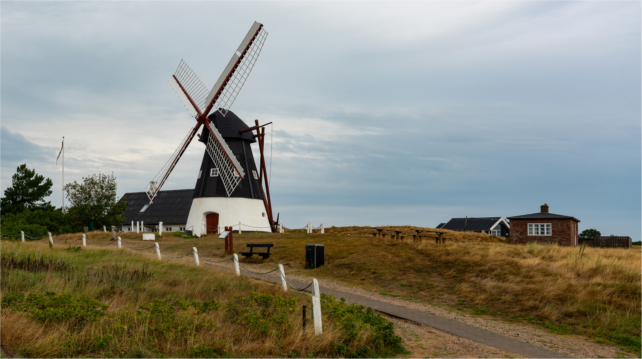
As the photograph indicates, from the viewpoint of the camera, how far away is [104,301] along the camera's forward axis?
10.4m

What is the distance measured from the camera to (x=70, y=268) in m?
14.2

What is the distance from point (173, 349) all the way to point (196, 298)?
3709 millimetres

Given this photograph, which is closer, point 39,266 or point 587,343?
point 587,343

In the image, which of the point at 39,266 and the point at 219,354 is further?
the point at 39,266

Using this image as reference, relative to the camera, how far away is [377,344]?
855 centimetres

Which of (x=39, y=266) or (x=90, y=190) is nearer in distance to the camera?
(x=39, y=266)

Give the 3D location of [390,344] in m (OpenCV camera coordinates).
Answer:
(1.44, 3.42, 8.63)

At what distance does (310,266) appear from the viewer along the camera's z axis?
19.1 metres

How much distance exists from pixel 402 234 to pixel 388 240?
1030 cm

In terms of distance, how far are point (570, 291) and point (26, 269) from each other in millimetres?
17542

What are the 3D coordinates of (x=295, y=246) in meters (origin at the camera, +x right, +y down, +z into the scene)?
(-1.52, 3.96, 24.47)

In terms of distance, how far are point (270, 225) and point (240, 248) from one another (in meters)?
11.7

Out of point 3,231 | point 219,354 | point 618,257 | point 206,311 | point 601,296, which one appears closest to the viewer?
point 219,354

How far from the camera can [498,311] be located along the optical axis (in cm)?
1221

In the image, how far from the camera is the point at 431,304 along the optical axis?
13.0 m

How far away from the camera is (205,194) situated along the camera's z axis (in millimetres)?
34062

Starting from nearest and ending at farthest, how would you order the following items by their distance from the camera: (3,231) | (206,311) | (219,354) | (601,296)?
(219,354) → (206,311) → (601,296) → (3,231)

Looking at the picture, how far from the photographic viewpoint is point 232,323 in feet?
29.0

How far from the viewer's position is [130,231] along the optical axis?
144 feet

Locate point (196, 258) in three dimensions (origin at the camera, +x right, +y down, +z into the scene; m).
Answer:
(-5.49, 3.48, 18.36)

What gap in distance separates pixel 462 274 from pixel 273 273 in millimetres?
7620

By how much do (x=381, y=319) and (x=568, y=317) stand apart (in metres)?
5.71
